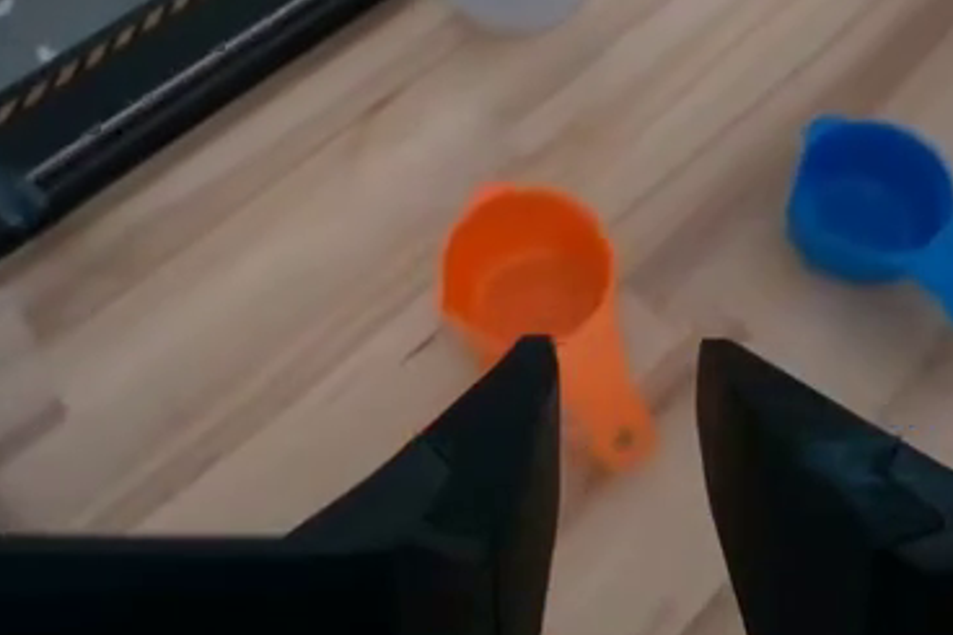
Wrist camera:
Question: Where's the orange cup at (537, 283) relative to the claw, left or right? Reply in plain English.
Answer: In the photo, the orange cup at (537, 283) is found to the left of the gripper.

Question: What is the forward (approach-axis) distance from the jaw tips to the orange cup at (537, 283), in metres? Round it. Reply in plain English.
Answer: Ignoring sideways offset, the orange cup at (537, 283) is ahead of the fingertips along the gripper's axis by 0.30 m.

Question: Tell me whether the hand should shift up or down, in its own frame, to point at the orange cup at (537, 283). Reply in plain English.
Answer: To aim directly at the orange cup at (537, 283), the end effector must shift, in its own frame, down.

